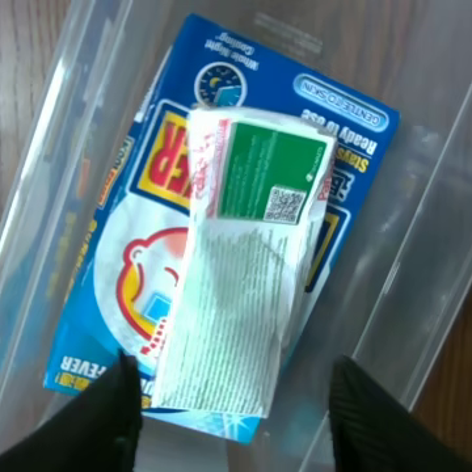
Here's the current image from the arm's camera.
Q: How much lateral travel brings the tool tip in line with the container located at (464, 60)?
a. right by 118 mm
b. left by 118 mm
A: a
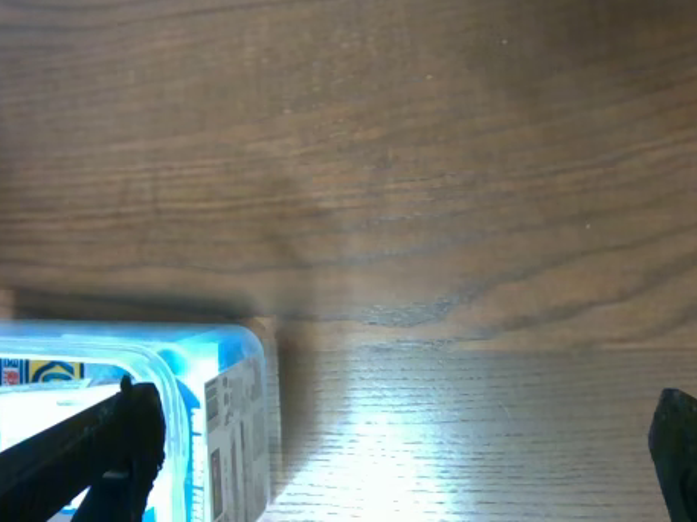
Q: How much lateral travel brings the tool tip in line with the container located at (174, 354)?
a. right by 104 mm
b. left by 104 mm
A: b
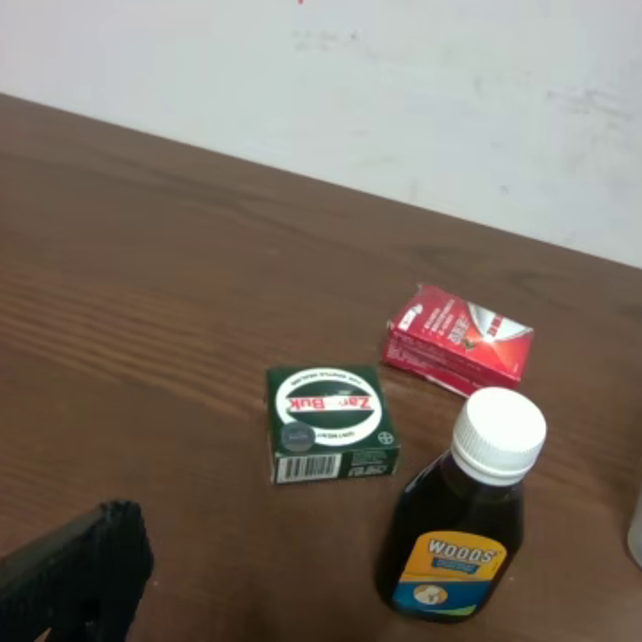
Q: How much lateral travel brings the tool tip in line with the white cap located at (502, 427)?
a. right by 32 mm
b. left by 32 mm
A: a
